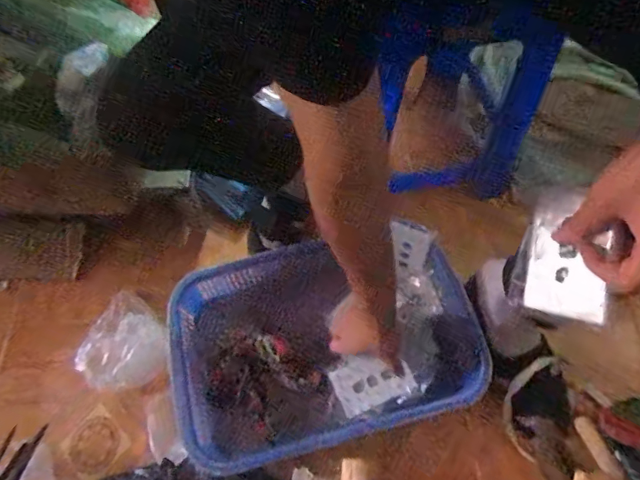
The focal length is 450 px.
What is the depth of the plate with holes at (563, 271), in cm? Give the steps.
Edges: (555, 191), (554, 327)
Real span: about 12.8 cm
Span in pixels = sqrt((555 - 554)^2 + (327 - 191)^2) = 136 px
Depth = focal length * real span / span in pixels = 450 * 12.8 / 136 = 42.4 cm
